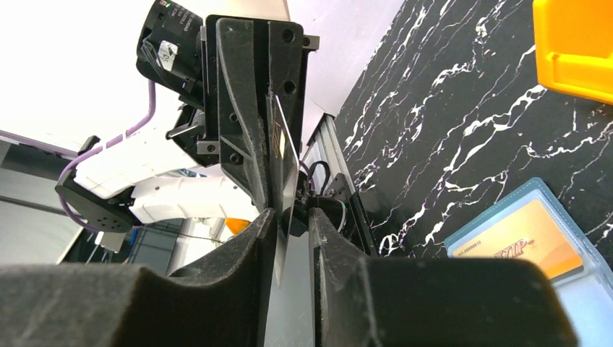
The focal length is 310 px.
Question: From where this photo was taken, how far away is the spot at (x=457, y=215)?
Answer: About 31.2 cm

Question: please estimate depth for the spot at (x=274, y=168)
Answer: About 16.6 cm

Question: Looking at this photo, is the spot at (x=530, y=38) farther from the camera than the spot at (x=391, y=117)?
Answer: No

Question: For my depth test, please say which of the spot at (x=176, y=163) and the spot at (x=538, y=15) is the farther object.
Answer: The spot at (x=176, y=163)

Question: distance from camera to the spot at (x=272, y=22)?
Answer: About 19.2 cm

